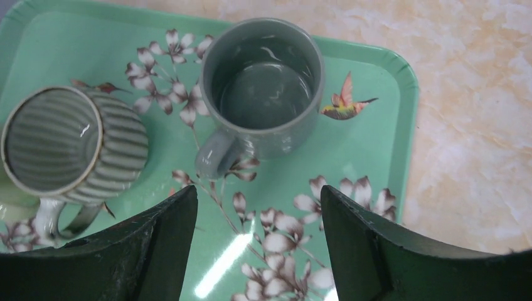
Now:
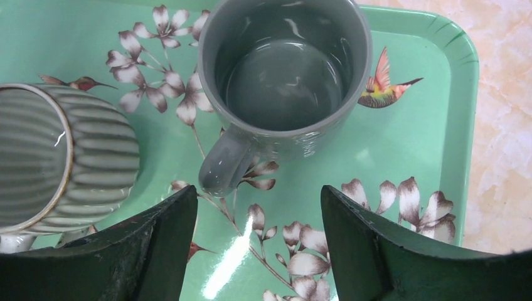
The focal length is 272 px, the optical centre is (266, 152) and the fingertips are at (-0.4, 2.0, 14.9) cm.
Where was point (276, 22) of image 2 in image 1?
[257, 49]
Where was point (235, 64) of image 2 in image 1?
[228, 80]
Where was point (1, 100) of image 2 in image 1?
[47, 97]
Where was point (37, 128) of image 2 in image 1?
[68, 121]
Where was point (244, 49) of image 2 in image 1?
[235, 69]
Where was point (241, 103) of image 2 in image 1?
[232, 109]
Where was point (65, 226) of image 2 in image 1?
[89, 196]
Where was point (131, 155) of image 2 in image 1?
[142, 146]
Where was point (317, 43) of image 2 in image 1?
[290, 64]
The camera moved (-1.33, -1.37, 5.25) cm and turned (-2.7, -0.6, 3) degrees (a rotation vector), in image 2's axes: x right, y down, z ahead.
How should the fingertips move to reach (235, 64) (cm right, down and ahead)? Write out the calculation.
Same point in image 1: (228, 80)
Lens distortion: small
Without the rotation = (228, 80) rotated by (2.7, 0.6, -3) degrees = (226, 68)
Shift in x = 226 - 235 = -9 px, too small to triangulate
Depth ~ 19.3 cm
Right of the camera = (x - centre x) * depth / focal length = (235 - 266) * 19.3 / 272 = -2.2 cm
Down from the camera = (y - centre y) * depth / focal length = (64 - 152) * 19.3 / 272 = -6.2 cm
From the fingertips = (right, down, depth) - fingertips = (-2.2, -6.2, 19.3) - (-0.4, 2.0, 14.9) = (-1.8, -8.2, 4.4) cm
Would the fingertips close on that exact spot? no
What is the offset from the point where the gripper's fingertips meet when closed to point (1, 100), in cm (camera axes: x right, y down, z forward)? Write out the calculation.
Same point in image 1: (47, 97)
Lens distortion: small
Without the rotation = (47, 97) rotated by (2.7, 0.6, -3) degrees = (47, 96)
Shift in x = 47 - 1 = 46 px
Pixels from centre = 47 - 266 = -219 px
Depth = (focal length * move right - pixels from centre * move ahead) / shift = (272 * (-1.33) - (-219) * 5.25) / 46 = (-361.76 - (-1149.75)) / 46 = 787.99 / 46 = 17.1 cm
Right of the camera ~ -16.9 cm
Down from the camera ~ -3.3 cm
From the fingertips = (right, down, depth) - fingertips = (-16.9, -3.3, 17.1) - (-0.4, 2.0, 14.9) = (-16.5, -5.3, 2.2) cm
Would the fingertips close on that exact spot? no
